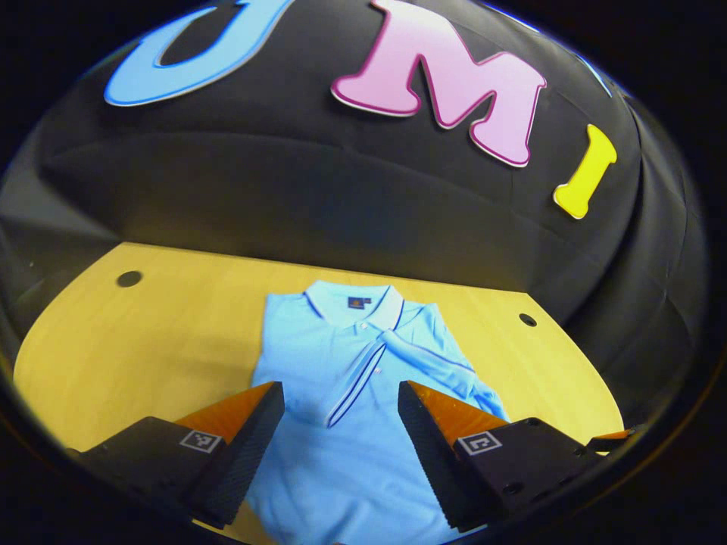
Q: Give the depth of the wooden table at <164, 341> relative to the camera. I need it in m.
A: I'd say 0.210 m.
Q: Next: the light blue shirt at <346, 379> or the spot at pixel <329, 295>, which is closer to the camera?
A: I'd say the light blue shirt at <346, 379>.
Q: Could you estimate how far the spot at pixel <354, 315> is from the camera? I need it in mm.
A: About 350 mm from the camera.
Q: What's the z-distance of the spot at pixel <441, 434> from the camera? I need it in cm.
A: Roughly 7.6 cm.
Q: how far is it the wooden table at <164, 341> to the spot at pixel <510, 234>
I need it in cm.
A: Just about 61.9 cm.
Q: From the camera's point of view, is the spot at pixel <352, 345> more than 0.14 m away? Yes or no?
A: yes
